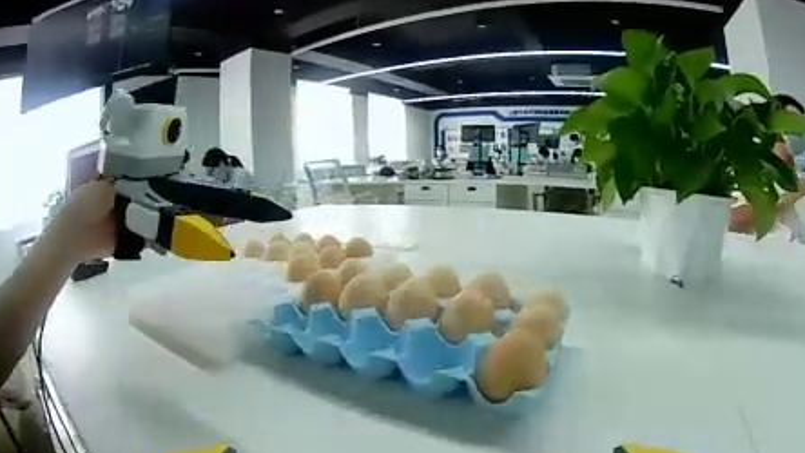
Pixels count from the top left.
<question>If the brown egg at column 514, row 365 is tapped gently on its left side as the camera sees it, so it shifts a bit, are the potted plant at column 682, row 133 and the brown egg at column 514, row 365 further apart or closer together afterwards?</question>
<answer>closer together</answer>
<question>Judging sizes from this photo as if everything were the same distance away, would you overestimate or underestimate the size of the potted plant relative to the brown egg at column 514, row 365?</question>
<answer>underestimate</answer>
<question>Someone told to hand over the right one of the brown egg at column 514, row 365 and the potted plant, as seen in this photo, gives the brown egg at column 514, row 365. Was that wrong?</question>
<answer>yes</answer>
<question>If a level laser beam moves downward across the image from its top, which of the potted plant or the brown egg at column 514, row 365 does it cross first?</question>
<answer>the potted plant</answer>
<question>A helper must lay a rope straight from the camera to one object. Which requires the shortest rope, the potted plant or the brown egg at column 514, row 365?</question>
<answer>the brown egg</answer>
